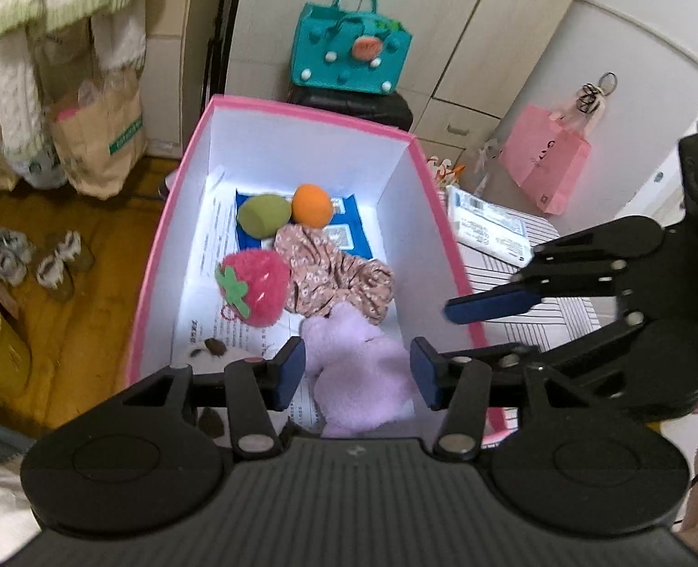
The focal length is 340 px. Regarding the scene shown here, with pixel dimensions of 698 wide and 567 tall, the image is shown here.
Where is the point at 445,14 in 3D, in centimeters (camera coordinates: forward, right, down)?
(80.2, 30.4, -83.9)

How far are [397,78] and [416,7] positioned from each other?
0.893ft

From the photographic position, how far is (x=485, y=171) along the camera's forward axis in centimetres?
125.3

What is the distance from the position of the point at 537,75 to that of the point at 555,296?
4.274 feet

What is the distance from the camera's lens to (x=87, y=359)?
2.521 ft

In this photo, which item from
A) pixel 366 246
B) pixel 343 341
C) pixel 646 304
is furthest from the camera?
pixel 366 246

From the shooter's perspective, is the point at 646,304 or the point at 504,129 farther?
the point at 504,129

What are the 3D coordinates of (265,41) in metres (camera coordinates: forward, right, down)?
(0.811, -0.252, -0.714)

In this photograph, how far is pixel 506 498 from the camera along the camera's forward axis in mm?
44

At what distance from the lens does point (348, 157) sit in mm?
345

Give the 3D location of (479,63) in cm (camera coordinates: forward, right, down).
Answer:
(97.0, 46.4, -77.2)

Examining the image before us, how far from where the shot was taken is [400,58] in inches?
30.84

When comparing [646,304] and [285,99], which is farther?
[285,99]

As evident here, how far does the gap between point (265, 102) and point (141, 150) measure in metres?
0.955

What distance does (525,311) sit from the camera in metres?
0.178

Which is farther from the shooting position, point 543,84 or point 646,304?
point 543,84

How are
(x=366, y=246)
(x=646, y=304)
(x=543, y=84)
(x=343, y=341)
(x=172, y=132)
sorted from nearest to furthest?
(x=646, y=304) < (x=343, y=341) < (x=366, y=246) < (x=543, y=84) < (x=172, y=132)

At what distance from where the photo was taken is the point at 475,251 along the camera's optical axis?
0.437m

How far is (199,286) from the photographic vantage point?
0.934 ft

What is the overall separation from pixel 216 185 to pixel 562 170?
3.153ft

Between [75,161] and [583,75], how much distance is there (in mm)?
1629

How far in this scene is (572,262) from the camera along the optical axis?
0.170 meters

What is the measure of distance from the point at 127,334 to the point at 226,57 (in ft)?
2.898
